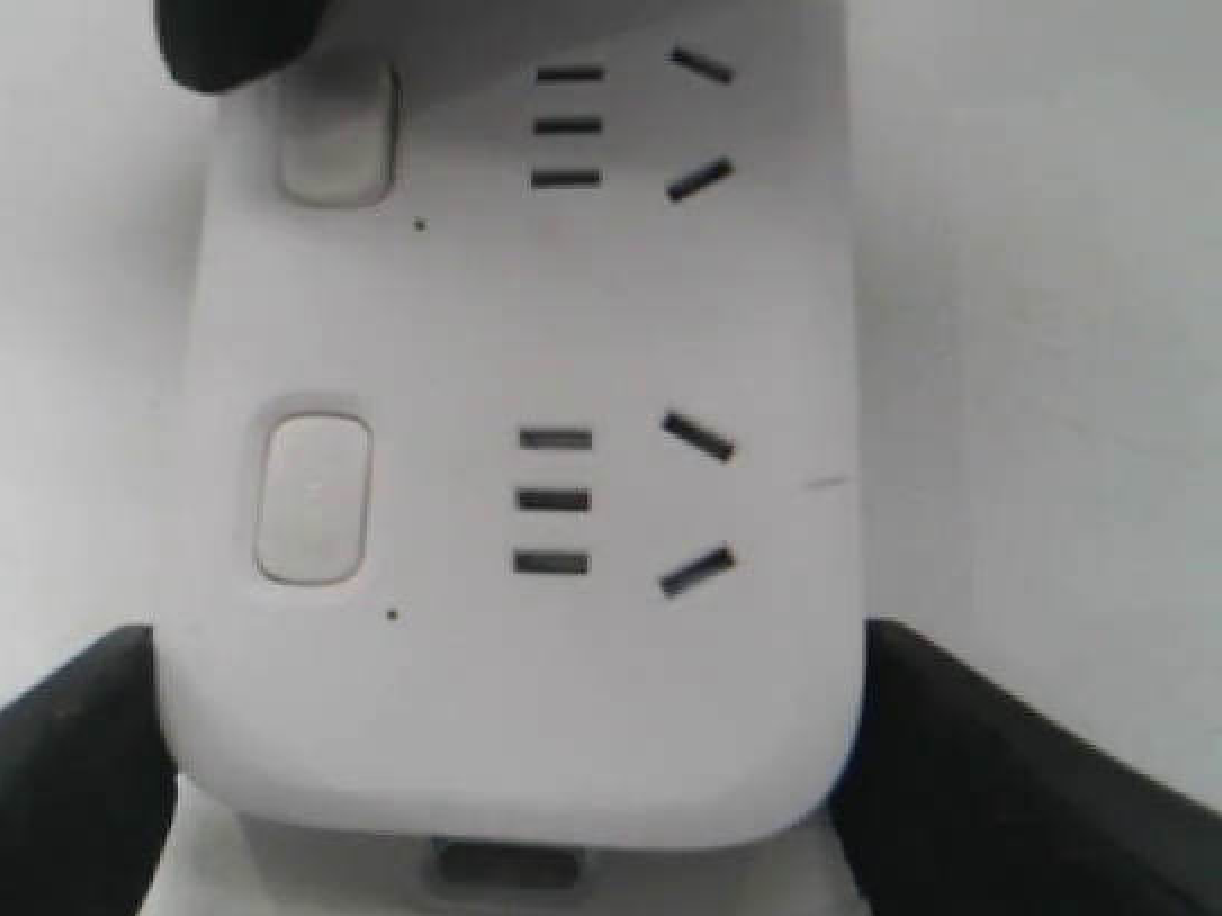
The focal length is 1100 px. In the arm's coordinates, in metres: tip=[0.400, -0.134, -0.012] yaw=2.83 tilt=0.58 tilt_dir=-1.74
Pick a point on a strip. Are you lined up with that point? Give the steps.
Strip: pixel (525, 640)
Where the gripper would land: (512, 749)
Offset right in the image: about 0.002 m
Offset up in the image: about 0.010 m
Image right, in the arm's axes = (cos(yaw), sin(yaw)) = (cos(2.83), sin(2.83)) = (-0.952, 0.307)
Image up, in the arm's axes = (-sin(yaw), cos(yaw)) = (-0.307, -0.952)
Move = offset right * image right + offset up * image up = 0.002 * (-0.952, 0.307) + 0.010 * (-0.307, -0.952) = (-0.005, -0.009) m
New position = tip + move = (0.400, -0.134) + (-0.005, -0.009) = (0.395, -0.143) m
Distance to move = sqrt((-0.005)^2 + (-0.009)^2) = 0.010 m
Lined up (within 0.02 m)? 0.010 < 0.02, so yes
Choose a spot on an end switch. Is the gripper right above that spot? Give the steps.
End switch: pixel (313, 496)
Where the gripper would land: (512, 749)
Offset right in the image: about -0.020 m
Offset up in the image: about 0.025 m
Image right, in the arm's axes = (cos(yaw), sin(yaw)) = (cos(2.83), sin(2.83)) = (-0.952, 0.307)
Image up, in the arm's axes = (-sin(yaw), cos(yaw)) = (-0.307, -0.952)
Move = offset right * image right + offset up * image up = -0.020 * (-0.952, 0.307) + 0.025 * (-0.307, -0.952) = (0.011, -0.030) m
New position = tip + move = (0.400, -0.134) + (0.011, -0.030) = (0.411, -0.164) m
Distance to move = sqrt(0.011^2 + (-0.030)^2) = 0.032 m
Lined up (within 0.02 m)? 0.032 >= 0.02, so no
